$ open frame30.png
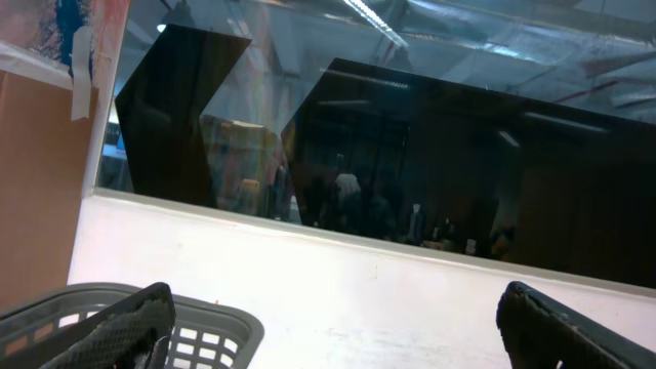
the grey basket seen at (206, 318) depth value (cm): 49.1
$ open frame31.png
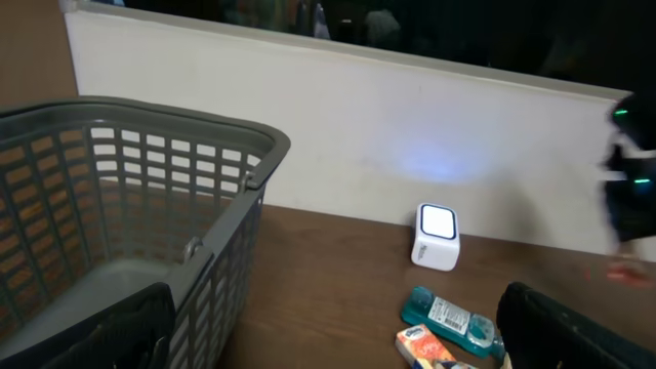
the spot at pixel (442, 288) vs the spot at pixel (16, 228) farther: spot at pixel (442, 288)
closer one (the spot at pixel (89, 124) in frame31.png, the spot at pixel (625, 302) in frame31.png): spot at pixel (89, 124) in frame31.png
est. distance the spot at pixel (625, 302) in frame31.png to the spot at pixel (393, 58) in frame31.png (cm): 67.0
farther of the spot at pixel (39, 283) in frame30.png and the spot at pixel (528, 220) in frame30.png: spot at pixel (528, 220) in frame30.png
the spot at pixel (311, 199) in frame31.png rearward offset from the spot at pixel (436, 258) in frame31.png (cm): 13.3
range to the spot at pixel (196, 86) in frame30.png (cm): 80.9
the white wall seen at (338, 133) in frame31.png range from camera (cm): 70.5
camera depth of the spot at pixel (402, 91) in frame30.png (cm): 81.3
